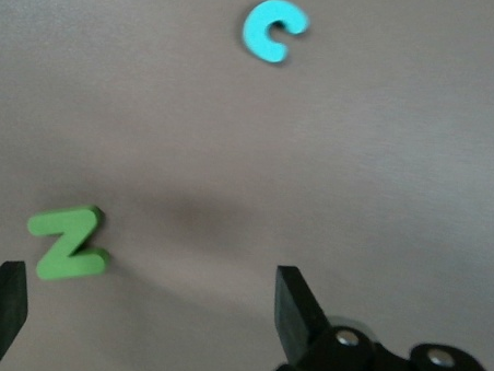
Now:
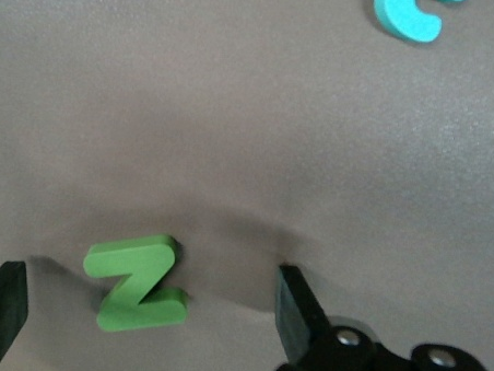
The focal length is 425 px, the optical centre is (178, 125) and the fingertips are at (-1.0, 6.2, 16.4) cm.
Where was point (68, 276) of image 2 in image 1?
[16, 233]
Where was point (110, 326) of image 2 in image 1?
[46, 275]
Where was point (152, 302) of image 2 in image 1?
[79, 256]
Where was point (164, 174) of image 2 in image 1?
[92, 158]
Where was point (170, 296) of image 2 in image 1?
[94, 252]
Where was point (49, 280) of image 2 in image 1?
[2, 238]
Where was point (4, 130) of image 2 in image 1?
out of view
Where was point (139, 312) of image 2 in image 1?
[69, 264]
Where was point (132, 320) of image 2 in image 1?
[63, 270]
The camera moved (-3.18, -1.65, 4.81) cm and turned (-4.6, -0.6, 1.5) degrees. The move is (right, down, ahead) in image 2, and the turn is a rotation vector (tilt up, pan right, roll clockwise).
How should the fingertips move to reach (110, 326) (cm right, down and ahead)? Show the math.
In image 1: (46, 275)
Lens distortion: small
With the camera's turn undone = (46, 275) rotated by (4.6, 0.6, -1.5) degrees = (57, 240)
Parallax in y = 240 - 326 = -86 px
Pixels from centre = 240 - 125 = 115 px
Depth = (focal length × move down - pixels from centre × move ahead) / parallax = (425 × (-1.65) - 115 × 4.81) / (-86) = (-701.25 - 553.15) / (-86) = -1254.4 / (-86) = 14.6 cm
Right of the camera = (x - centre x) × depth / focal length = (110 - 178) × 14.6 / 425 = -2.3 cm
Down from the camera = (y - centre y) × depth / focal length = (326 - 125) × 14.6 / 425 = 6.9 cm
Offset = (right, down, depth) - fingertips = (-2.3, 6.9, 14.6) - (-1.0, 6.2, 16.4) = (-1.3, 0.7, -1.8) cm
If I closed now, would that point be between the fingertips? yes
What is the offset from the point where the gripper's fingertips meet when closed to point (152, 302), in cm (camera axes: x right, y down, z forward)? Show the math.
In image 1: (79, 256)
Lens distortion: small
With the camera's turn undone = (79, 256) rotated by (4.6, 0.6, -1.5) degrees = (89, 222)
Parallax in y = 222 - 302 = -80 px
Pixels from centre = 222 - 125 = 97 px
Depth = (focal length × move down - pixels from centre × move ahead) / parallax = (425 × (-1.65) - 97 × 4.81) / (-80) = (-701.25 - 466.57) / (-80) = -1167.82 / (-80) = 14.6 cm
Right of the camera = (x - centre x) × depth / focal length = (152 - 178) × 14.6 / 425 = -0.9 cm
Down from the camera = (y - centre y) × depth / focal length = (302 - 125) × 14.6 / 425 = 6.1 cm
Offset = (right, down, depth) - fingertips = (-0.9, 6.1, 14.6) - (-1.0, 6.2, 16.4) = (0.1, -0.1, -1.8) cm
If I closed now, would that point be between the fingertips? yes
